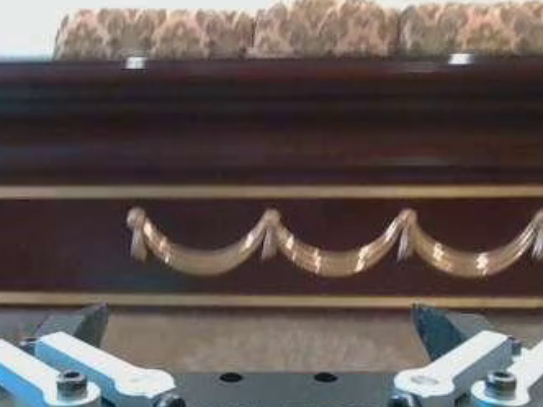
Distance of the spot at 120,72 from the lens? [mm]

around 492 mm

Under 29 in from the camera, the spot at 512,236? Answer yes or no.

yes

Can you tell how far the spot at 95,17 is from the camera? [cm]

around 239.9 cm

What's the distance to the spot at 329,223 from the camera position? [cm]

around 53.7 cm

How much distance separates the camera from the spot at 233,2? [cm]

around 266.7 cm

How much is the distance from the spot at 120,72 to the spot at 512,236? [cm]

around 34.2 cm

